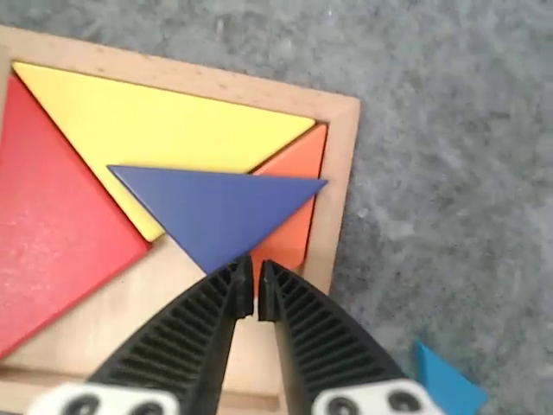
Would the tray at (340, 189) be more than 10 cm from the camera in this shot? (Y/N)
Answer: Y
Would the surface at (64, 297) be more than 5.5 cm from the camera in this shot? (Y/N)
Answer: Y
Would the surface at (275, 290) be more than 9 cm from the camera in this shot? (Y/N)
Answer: Y
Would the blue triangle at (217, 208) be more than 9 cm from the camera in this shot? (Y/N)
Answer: Y
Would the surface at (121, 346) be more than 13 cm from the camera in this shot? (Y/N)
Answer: N
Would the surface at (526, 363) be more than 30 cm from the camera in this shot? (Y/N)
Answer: N
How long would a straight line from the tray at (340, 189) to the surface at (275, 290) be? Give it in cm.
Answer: 4.5 cm
